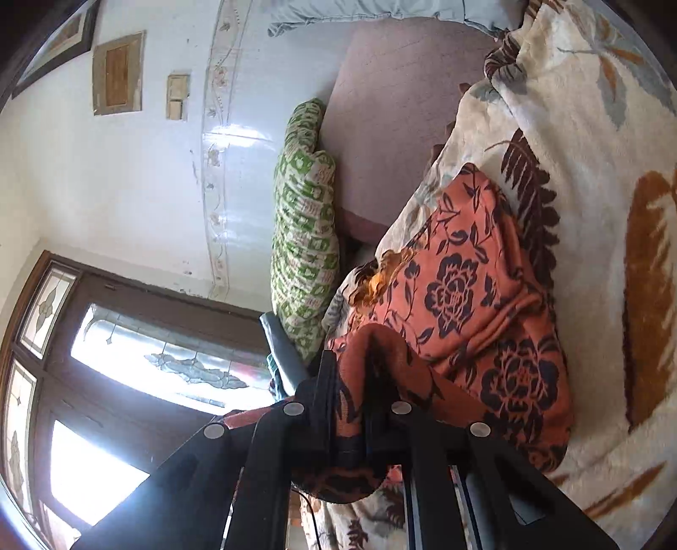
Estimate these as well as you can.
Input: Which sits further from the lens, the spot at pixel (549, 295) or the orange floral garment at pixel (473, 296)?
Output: The orange floral garment at pixel (473, 296).
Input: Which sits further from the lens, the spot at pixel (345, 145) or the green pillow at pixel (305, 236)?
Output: The green pillow at pixel (305, 236).
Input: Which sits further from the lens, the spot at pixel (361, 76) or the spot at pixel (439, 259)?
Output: The spot at pixel (361, 76).
